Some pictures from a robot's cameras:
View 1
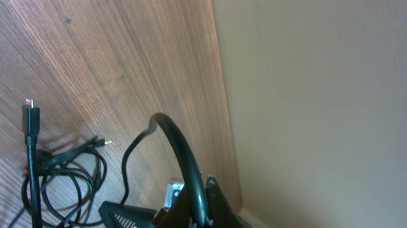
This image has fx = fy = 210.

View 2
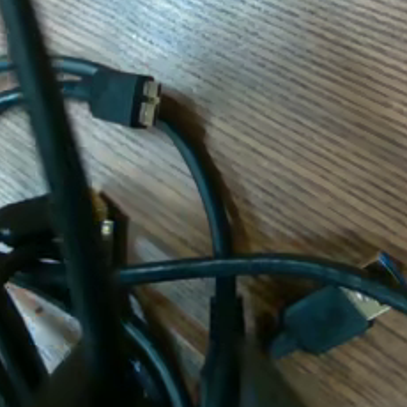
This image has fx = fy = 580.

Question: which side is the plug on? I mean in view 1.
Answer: left

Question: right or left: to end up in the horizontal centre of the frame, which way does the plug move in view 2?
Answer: right

